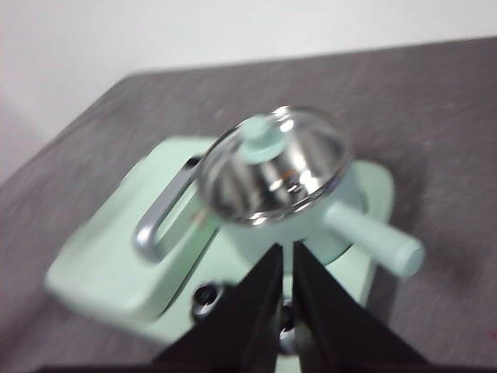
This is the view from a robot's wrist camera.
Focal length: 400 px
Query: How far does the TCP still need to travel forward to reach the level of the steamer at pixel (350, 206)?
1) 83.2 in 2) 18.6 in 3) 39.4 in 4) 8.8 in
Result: 4) 8.8 in
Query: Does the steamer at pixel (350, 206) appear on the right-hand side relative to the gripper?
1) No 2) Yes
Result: 2) Yes
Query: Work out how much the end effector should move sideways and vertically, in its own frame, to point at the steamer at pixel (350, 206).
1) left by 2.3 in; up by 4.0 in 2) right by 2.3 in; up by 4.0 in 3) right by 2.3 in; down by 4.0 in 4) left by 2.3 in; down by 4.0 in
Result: 3) right by 2.3 in; down by 4.0 in
